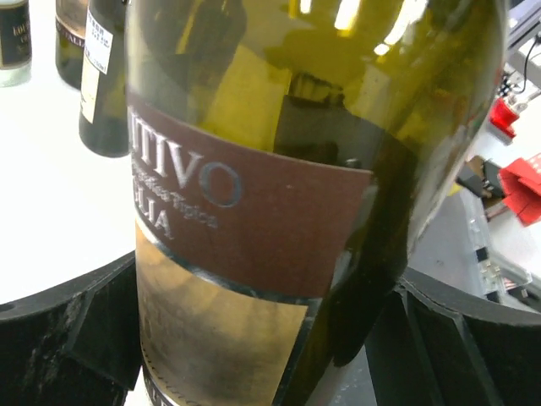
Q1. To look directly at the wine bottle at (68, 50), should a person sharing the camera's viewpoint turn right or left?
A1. left

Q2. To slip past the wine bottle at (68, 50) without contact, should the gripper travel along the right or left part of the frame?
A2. right

